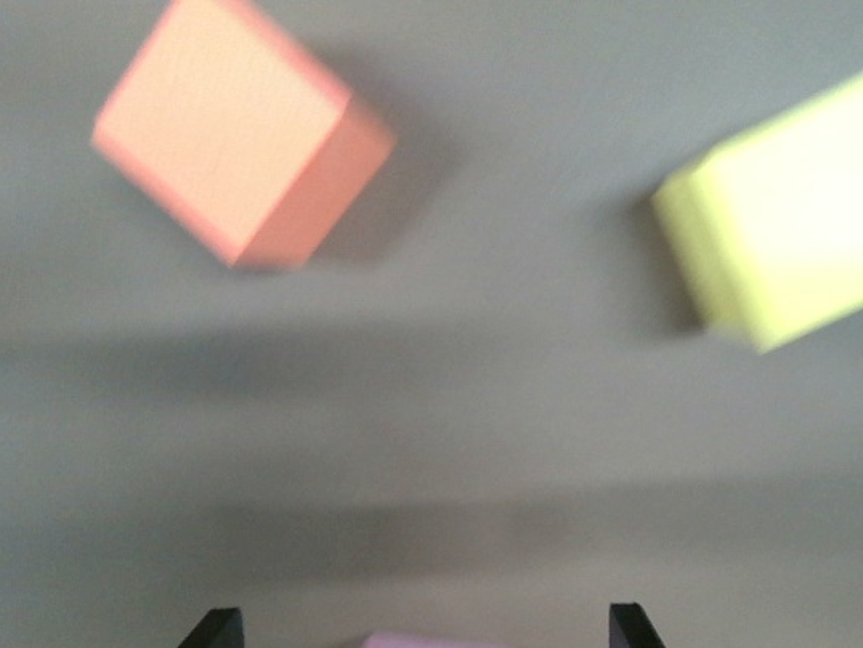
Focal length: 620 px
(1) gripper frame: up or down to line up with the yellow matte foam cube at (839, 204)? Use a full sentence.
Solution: In the tool frame, pointing straight at the yellow matte foam cube at (839, 204) requires the gripper to move up.
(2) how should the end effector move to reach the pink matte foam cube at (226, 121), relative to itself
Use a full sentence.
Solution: In the end effector's own frame, reaching the pink matte foam cube at (226, 121) takes a move of 5.8 cm to the left, 13.3 cm up and 2.8 cm forward.
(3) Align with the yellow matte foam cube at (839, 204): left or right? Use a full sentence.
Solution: The lateral correction needed for the yellow matte foam cube at (839, 204) is to the right.
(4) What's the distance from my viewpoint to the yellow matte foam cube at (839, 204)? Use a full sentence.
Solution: Relative to the camera, the yellow matte foam cube at (839, 204) sits at a depth of 17.3 cm.
